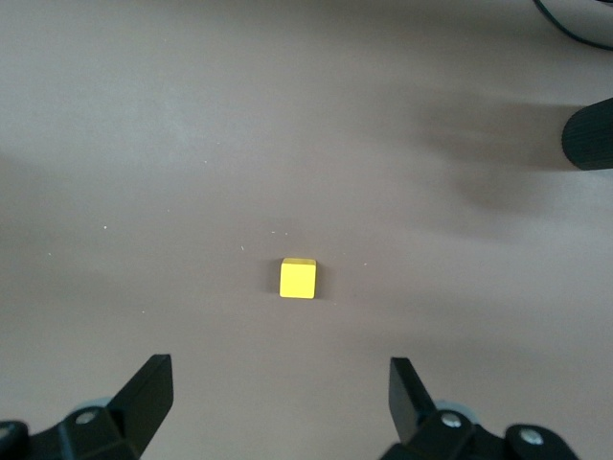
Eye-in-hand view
Estimate how far from the lens the spot at pixel column 393, row 116 is.
Answer:
549mm
Along the viewing direction, how far away is the spot at pixel column 467, row 321?
Answer:
578mm
At what distance from the camera does the spot at pixel column 83, row 380 appear?
Answer:
607mm
Depth of the spot at pixel column 176, row 376 from the viewer?
Answer:
602mm
Looking at this photo, what's the depth of the spot at pixel column 270, row 85?
Answer:
549mm
